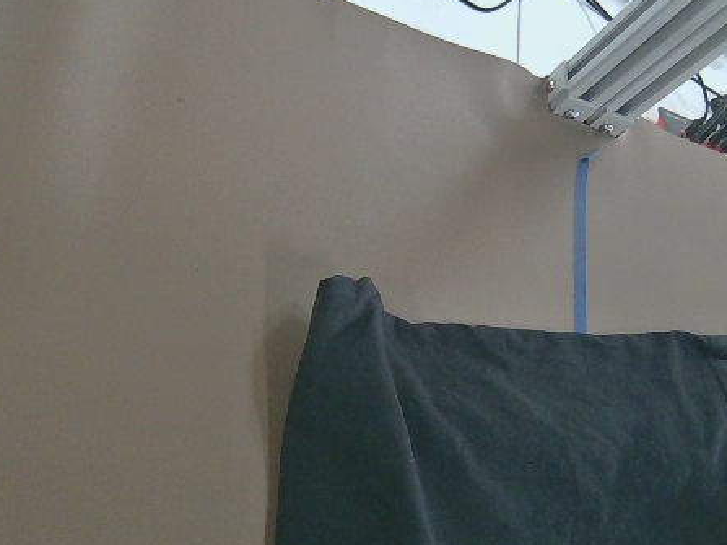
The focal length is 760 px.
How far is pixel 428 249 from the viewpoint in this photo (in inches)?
18.42

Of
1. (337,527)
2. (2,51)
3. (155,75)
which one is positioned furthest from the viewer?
(155,75)

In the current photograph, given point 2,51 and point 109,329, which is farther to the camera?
point 2,51

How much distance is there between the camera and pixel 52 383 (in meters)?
0.362

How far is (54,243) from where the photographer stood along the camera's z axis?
38.4 cm

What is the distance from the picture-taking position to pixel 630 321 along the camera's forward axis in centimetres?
51.1

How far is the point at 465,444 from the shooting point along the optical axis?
0.426 metres

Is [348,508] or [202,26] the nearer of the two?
[348,508]

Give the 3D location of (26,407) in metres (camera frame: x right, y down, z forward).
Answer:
(-0.152, 0.061, 0.355)

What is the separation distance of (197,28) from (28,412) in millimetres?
239

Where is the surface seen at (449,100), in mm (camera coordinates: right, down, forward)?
(59, -118, 514)

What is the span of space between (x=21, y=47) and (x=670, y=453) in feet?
1.476

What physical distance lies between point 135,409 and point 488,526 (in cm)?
19.7

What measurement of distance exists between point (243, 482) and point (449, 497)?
0.368 feet

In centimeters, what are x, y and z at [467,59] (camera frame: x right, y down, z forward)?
(7.4, -15.2, 53.4)

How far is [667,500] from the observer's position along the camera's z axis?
463mm

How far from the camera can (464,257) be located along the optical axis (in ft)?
1.561

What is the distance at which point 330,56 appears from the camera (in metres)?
0.489

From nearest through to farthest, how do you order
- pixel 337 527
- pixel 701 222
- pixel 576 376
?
pixel 337 527 → pixel 576 376 → pixel 701 222

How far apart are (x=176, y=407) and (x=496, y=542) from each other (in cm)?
18.6

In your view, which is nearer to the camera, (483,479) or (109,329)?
(109,329)

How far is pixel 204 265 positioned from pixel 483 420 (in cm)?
18.0

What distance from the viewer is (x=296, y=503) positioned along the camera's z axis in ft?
1.252
